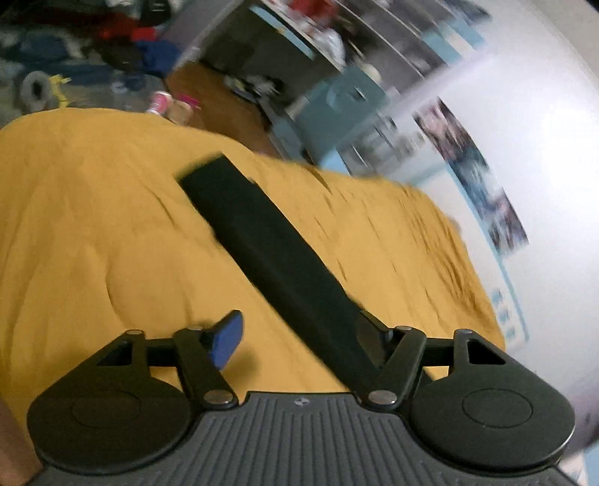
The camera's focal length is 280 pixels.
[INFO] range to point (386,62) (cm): 174
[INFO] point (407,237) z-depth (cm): 113
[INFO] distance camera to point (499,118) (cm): 151
